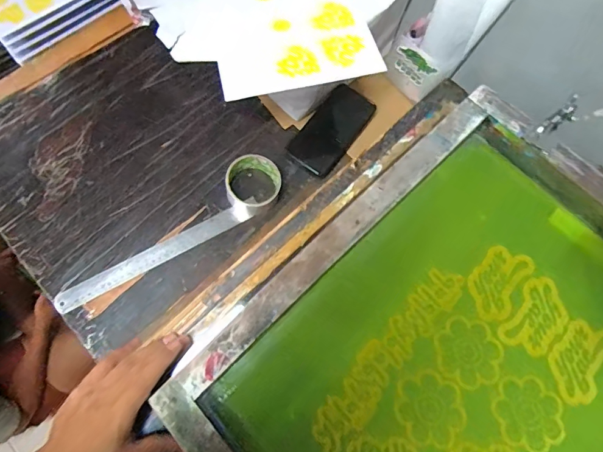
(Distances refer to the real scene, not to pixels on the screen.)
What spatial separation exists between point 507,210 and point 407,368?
22.5 cm

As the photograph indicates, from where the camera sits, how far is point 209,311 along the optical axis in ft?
1.540

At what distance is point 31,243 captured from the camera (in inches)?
23.57

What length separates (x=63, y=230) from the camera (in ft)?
2.008

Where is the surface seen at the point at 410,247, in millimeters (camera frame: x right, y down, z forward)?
(126, 23, 529)

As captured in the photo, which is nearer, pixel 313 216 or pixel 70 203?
pixel 313 216

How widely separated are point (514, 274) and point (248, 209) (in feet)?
1.164

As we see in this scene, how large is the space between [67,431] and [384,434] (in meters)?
0.298

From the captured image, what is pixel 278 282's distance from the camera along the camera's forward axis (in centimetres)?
43.8

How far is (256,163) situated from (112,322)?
1.038 feet

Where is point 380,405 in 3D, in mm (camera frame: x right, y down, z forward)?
(75, 178, 460)

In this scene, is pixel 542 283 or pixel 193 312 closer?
pixel 193 312

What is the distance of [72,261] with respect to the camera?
59.9cm

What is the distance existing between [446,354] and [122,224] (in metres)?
0.468

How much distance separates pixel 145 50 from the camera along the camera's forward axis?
70.7 centimetres

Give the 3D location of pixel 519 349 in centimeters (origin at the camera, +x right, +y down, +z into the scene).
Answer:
(22.6, 12.7, 49.5)

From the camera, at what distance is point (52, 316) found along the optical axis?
1093 mm

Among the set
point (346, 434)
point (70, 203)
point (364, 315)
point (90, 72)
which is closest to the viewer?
point (346, 434)

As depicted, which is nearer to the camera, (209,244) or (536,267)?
(536,267)

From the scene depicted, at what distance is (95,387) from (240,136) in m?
0.429

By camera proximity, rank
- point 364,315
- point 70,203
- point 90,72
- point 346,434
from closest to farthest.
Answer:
point 346,434 → point 364,315 → point 70,203 → point 90,72

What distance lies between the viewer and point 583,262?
530 millimetres

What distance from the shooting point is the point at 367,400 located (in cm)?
45.9
